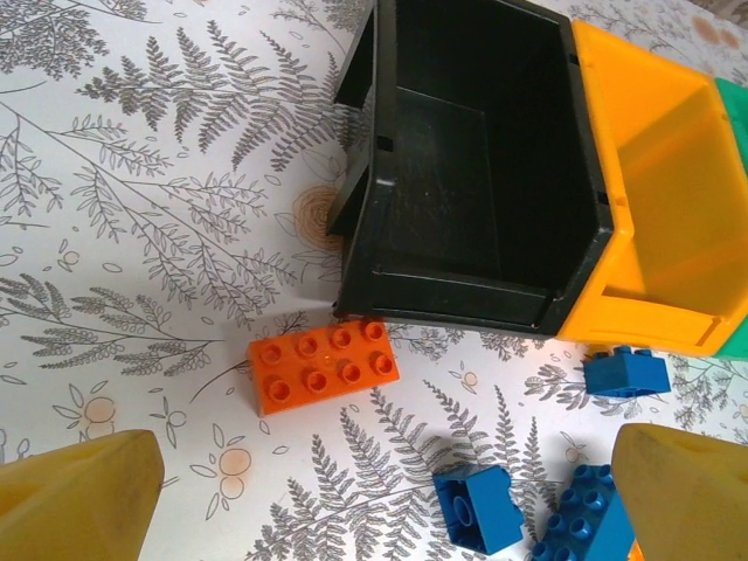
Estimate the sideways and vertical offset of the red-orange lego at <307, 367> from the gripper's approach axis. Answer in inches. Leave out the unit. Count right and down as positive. (-1.3, 1.9)
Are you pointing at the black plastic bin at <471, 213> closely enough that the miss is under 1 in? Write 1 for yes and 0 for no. 0
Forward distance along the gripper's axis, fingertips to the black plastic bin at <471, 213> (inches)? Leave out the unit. 8.1
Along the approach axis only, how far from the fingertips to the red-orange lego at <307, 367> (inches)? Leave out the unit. 3.6
